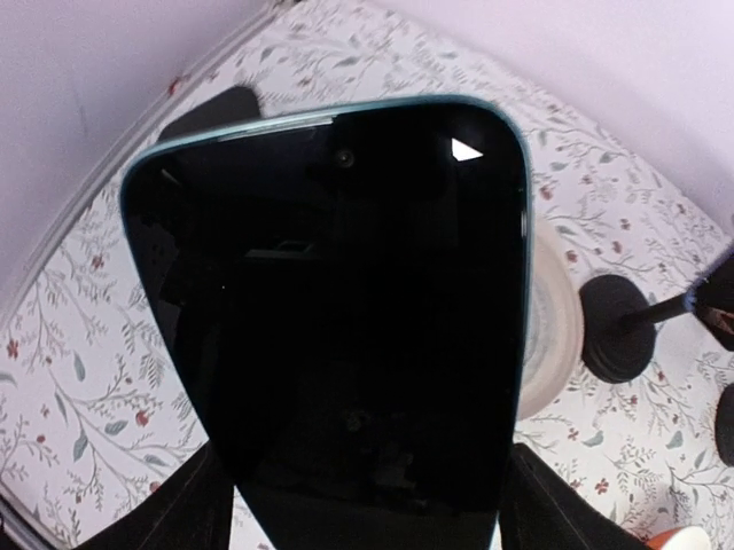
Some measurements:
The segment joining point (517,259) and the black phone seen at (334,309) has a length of 3.3 cm.
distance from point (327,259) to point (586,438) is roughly 35.4 cm
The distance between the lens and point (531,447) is 29.3 cm.
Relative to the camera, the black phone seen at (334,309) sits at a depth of 7.0 cm.
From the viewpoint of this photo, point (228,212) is 6.3 cm away.
